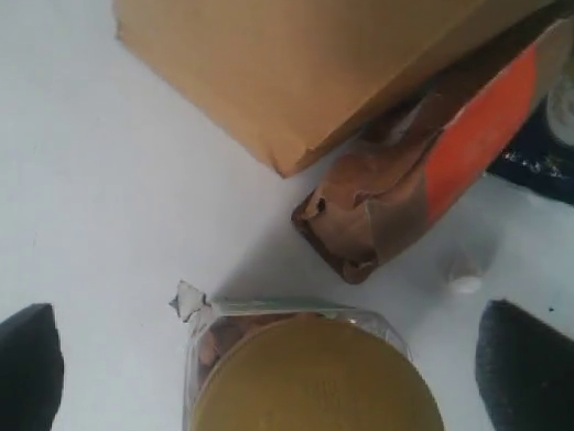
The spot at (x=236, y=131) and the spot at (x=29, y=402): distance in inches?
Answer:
9.6
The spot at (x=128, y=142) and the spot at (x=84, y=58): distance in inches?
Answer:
2.5
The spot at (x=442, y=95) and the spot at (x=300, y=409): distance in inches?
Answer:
5.1
